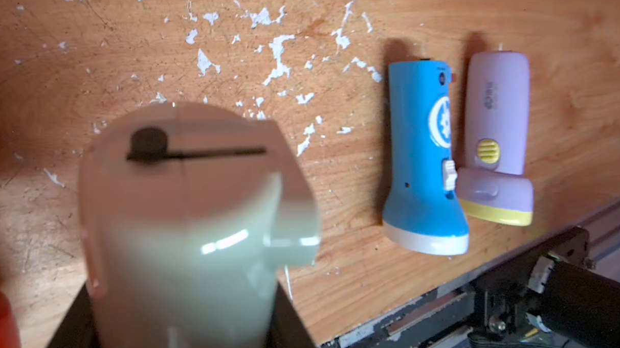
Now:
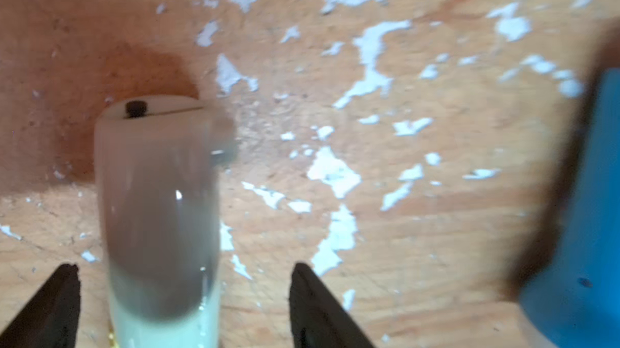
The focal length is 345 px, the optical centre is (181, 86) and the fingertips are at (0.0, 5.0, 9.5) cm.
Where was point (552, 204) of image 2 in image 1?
[385, 150]
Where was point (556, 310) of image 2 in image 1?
[399, 207]
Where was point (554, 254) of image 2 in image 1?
[392, 180]
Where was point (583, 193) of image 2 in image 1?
[394, 134]
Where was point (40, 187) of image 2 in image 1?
[83, 141]
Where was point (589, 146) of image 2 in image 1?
[391, 109]
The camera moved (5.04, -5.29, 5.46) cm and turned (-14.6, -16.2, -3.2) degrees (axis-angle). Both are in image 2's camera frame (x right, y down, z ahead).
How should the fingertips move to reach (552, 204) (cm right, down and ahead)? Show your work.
Same point in image 1: (385, 150)
Lens distortion: small
Without the rotation = (385, 150) rotated by (14.6, 16.2, 3.2) degrees = (538, 83)
Shift in y = 83 − 204 = -121 px
Pixels from centre = 83 − 86 = -3 px
Depth = (focal length × move down − pixels from centre × move ahead) ÷ shift = (345 × (-5.29) − (-3) × 5.46) ÷ (-121) = (-1825.05 − (-16.38)) ÷ (-121) = -1808.67 ÷ (-121) = 14.9 cm
Right of the camera ≈ 16.1 cm
Down from the camera ≈ 4.9 cm
From the fingertips = (right, down, depth) − fingertips = (16.1, 4.9, 14.9) − (0.0, 5.0, 9.5) = (16.1, -0.1, 5.4) cm
Is that point where the fingertips would close? no
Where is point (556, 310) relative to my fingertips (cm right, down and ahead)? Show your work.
Same point in image 1: (399, 207)
Lens distortion: small
Without the rotation = (399, 207) rotated by (14.6, 16.2, 3.2) degrees = (540, 149)
Shift in y = 149 − 310 = -161 px
Pixels from centre = 149 − 86 = 63 px
Depth = (focal length × move down − pixels from centre × move ahead) ÷ shift = (345 × (-5.29) − 63 × 5.46) ÷ (-161) = (-1825.05 − 343.98) ÷ (-161) = -2169.03 ÷ (-161) = 13.5 cm
Right of the camera ≈ 14.8 cm
Down from the camera ≈ 8.3 cm
From the fingertips = (right, down, depth) − fingertips = (14.8, 8.3, 13.5) − (0.0, 5.0, 9.5) = (14.8, 3.3, 4.0) cm
Is that point where the fingertips would close? no
